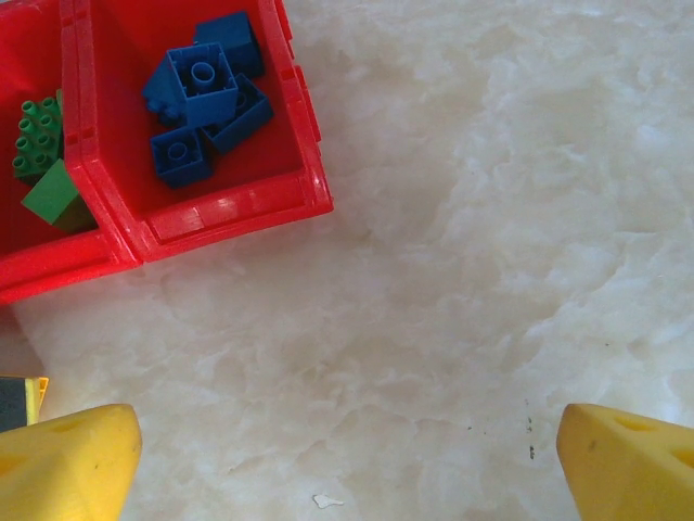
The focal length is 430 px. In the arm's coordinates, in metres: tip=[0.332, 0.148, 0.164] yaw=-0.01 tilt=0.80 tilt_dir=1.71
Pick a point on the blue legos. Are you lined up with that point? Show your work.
Blue legos: pixel (201, 103)
Spot straight below the gripper: (389, 418)
Offset right in the image ≈ -0.102 m
Offset up in the image ≈ 0.177 m
Image right, in the arm's axes = (cos(yaw), sin(yaw)) = (cos(-0.01), sin(-0.01)) = (1.000, -0.010)
Image up, in the arm's axes = (-sin(yaw), cos(yaw)) = (0.010, 1.000)
Move = offset right × image right + offset up × image up = -0.102 × (1.000, -0.010) + 0.177 × (0.010, 1.000) = (-0.100, 0.178) m
Goal = tip + move = (0.332, 0.148) + (-0.100, 0.178) = (0.232, 0.326) m
Length of the move = √((-0.100)² + 0.178²) = 0.204 m
Lined up (within 0.02 m)? 0.204 ≥ 0.02, so no
